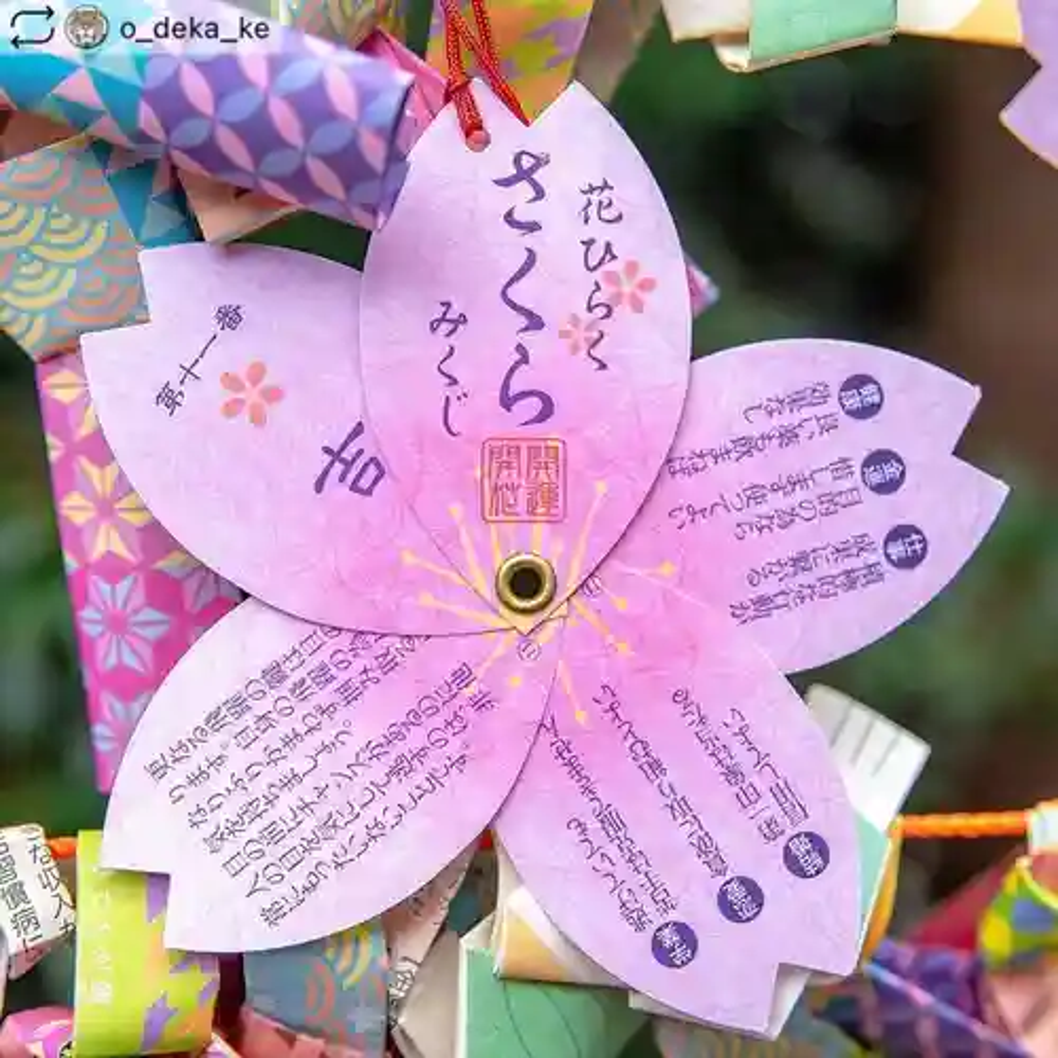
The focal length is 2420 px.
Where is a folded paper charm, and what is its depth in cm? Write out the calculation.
Position in the image: (517, 574)
Edges: (257, 250), (834, 968)
Size in the image = sqrt((834 - 257)^2 + (968 - 250)^2) = 921 px
Physical size: about 12.9 cm
Depth = focal length * physical size / size in the image = 2420 * 12.9 / 921 = 33.9 cm
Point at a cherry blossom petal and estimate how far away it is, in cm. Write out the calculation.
Position in the image: (341, 777)
Edges: (104, 862), (553, 676)
Size in the image = sqrt((553 - 104)^2 + (862 - 676)^2) = 486 px
Physical size: about 6.8 cm
Depth = focal length * physical size / size in the image = 2420 * 6.8 / 486 = 33.9 cm
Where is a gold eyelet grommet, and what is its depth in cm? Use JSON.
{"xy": [525, 582], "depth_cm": 34.3}
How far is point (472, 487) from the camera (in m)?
0.339
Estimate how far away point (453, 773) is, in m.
0.338
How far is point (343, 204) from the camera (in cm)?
32.4
